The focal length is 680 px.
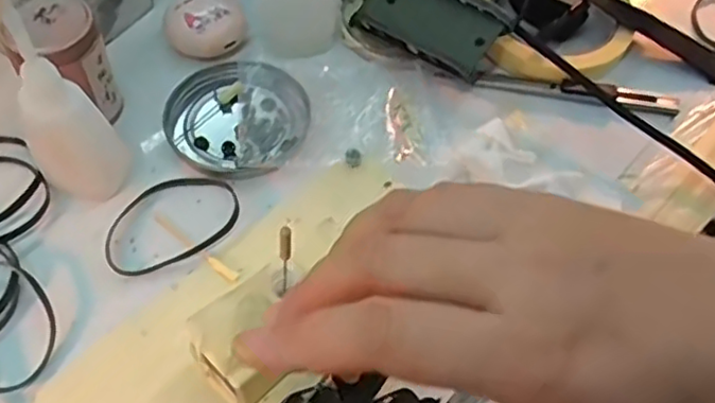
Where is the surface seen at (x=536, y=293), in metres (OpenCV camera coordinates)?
(0.046, 0.024, 0.176)

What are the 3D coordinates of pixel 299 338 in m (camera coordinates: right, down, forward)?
(-0.015, 0.036, 0.181)

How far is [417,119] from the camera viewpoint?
38.6 centimetres

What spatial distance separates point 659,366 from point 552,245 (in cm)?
4.0

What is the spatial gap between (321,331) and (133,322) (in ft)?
0.562

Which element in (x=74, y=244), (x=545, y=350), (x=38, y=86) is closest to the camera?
(x=545, y=350)

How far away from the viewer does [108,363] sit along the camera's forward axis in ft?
1.015

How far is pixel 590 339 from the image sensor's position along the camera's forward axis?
0.171 meters

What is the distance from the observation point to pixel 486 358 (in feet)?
0.559

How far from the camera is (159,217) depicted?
351 millimetres

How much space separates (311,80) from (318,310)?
0.234m

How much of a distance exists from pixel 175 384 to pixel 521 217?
185 millimetres

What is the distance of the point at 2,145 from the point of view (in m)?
0.367

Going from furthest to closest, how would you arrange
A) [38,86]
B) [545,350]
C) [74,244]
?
[74,244], [38,86], [545,350]

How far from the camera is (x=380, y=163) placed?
0.367m

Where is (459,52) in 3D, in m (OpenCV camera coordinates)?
(0.058, -0.085, 0.388)

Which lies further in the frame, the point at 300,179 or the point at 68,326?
the point at 300,179

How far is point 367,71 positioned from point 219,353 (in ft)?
0.655

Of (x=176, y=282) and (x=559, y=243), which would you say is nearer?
(x=559, y=243)

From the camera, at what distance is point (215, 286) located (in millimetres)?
329

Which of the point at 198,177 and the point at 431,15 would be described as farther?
the point at 431,15

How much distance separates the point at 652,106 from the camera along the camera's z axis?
15.84 inches

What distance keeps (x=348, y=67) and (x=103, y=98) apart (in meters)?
0.138
